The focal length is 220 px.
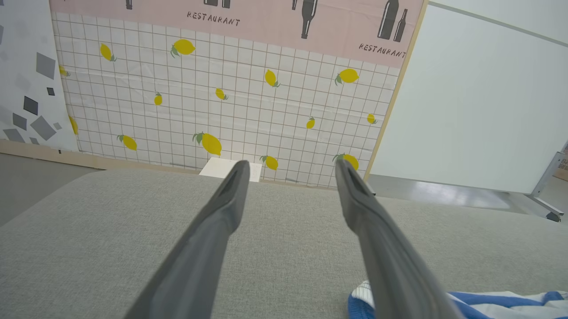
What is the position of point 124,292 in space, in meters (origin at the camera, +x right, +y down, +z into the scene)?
(-0.148, 0.133, 0.195)

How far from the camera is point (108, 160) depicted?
3.004ft

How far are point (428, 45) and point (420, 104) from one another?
0.251m

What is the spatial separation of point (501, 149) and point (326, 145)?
0.976 metres

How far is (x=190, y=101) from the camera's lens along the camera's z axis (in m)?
0.812

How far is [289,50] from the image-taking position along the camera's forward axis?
74.5 centimetres

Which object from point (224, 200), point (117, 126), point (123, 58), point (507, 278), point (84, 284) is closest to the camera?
point (224, 200)

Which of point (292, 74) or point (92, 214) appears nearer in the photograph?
point (92, 214)

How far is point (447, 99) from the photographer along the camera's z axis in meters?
0.971

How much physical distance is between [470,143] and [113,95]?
5.327ft

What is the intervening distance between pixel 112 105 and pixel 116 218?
2.423 ft

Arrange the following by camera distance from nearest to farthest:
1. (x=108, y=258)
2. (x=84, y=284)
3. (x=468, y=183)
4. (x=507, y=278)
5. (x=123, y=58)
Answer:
1. (x=84, y=284)
2. (x=108, y=258)
3. (x=507, y=278)
4. (x=123, y=58)
5. (x=468, y=183)

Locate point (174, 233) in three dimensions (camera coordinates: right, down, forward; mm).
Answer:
(-134, 103, 266)

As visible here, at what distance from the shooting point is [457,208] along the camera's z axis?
44.8 cm

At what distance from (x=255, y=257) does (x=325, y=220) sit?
129 mm

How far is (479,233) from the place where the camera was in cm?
36.3

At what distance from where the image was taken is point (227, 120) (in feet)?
2.771

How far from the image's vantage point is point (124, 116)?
2.737ft

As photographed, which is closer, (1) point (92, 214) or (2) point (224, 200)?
(2) point (224, 200)

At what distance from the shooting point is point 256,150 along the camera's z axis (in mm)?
899

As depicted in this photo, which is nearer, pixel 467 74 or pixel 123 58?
pixel 123 58

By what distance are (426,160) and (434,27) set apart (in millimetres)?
617

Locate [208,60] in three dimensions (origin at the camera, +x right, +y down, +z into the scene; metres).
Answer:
(-0.257, -0.319, 0.754)
